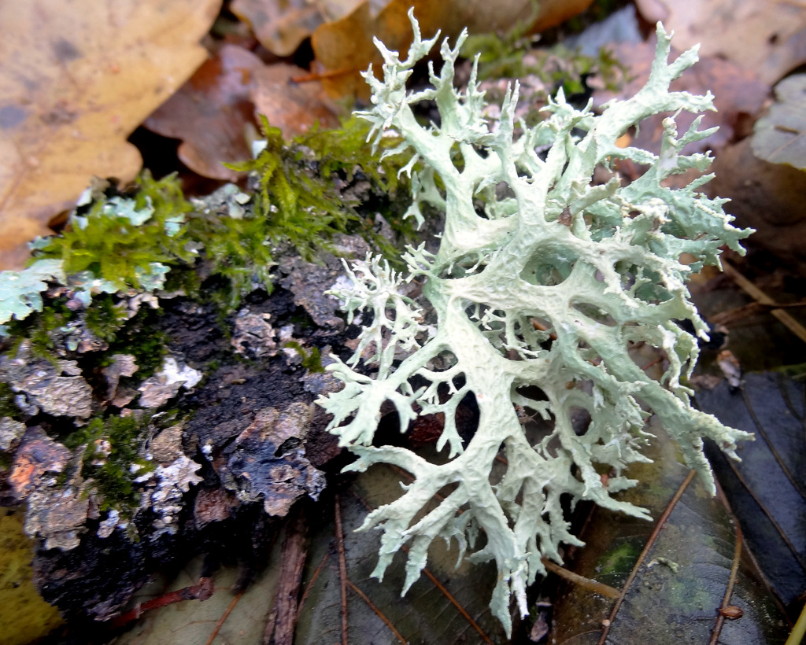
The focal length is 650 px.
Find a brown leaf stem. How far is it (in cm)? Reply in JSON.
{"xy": [730, 585], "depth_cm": 7.1}
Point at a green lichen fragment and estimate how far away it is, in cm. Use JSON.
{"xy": [531, 312], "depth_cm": 7.0}
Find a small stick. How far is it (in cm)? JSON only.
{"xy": [582, 580], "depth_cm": 7.3}
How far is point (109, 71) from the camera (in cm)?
9.2
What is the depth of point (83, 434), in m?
0.066
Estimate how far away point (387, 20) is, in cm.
10.2
